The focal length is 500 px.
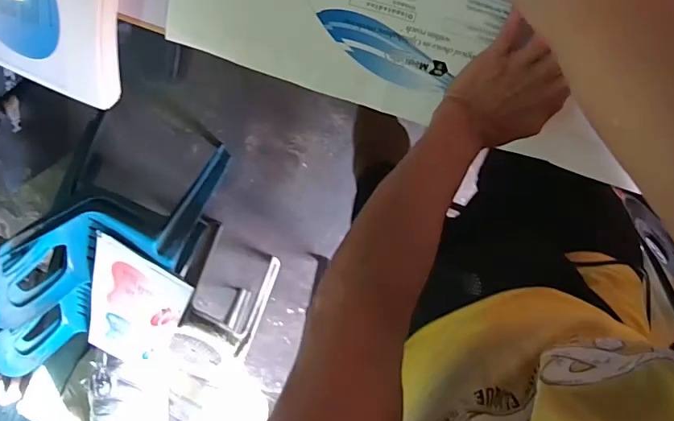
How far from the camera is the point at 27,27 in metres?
0.47

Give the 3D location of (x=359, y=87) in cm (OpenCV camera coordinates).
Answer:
(2.2, -12.3, 48.7)

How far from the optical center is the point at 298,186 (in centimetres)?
160.7

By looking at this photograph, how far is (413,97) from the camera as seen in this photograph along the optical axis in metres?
0.49

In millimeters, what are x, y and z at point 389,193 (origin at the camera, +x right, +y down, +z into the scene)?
(39, -12, 369)

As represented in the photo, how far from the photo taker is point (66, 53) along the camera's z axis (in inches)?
18.95

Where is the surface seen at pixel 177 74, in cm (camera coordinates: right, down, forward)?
(-48.2, -38.8, 138.4)

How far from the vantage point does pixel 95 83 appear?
50.9 cm

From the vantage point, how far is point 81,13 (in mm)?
439

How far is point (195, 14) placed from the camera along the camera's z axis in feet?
1.52

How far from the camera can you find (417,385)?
0.37 meters

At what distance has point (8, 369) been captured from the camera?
1.43 meters
